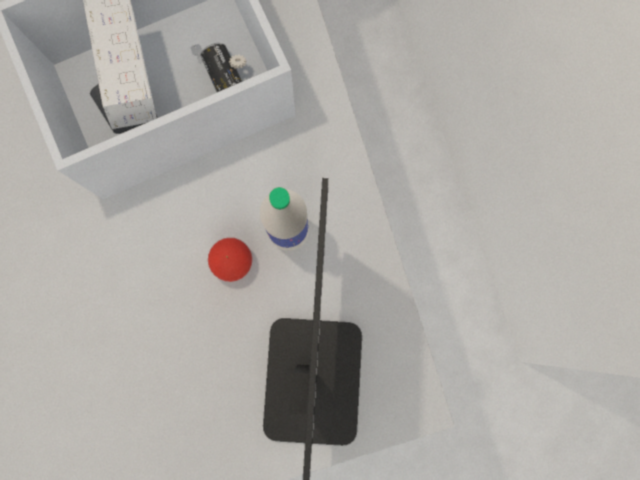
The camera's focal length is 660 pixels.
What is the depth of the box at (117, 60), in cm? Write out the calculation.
True span ≈ 7.6 cm
Edge pixels: (95, 65), (142, 55)
Apparent span = √((142 − 95)² + (65 − 55)²) = 48 px
Distance = focal length × true span / apparent span = 660 × 7.6 / 48 = 104.5 cm
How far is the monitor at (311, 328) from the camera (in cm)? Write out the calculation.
True span ≈ 16.4 cm
Edge pixels: (271, 326), (361, 331)
Apparent span = √((361 − 271)² + (331 − 326)²) = 90 px
Distance = focal length × true span / apparent span = 660 × 16.4 / 90 = 120.3 cm
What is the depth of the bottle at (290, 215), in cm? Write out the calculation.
True span ≈ 7.3 cm
Edge pixels: (265, 228), (306, 208)
Apparent span = √((306 − 265)² + (228 − 208)²) = 46 px
Distance = focal length × true span / apparent span = 660 × 7.3 / 46 = 104.7 cm
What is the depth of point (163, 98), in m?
1.269
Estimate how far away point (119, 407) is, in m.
1.188
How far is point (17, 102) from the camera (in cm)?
127.0
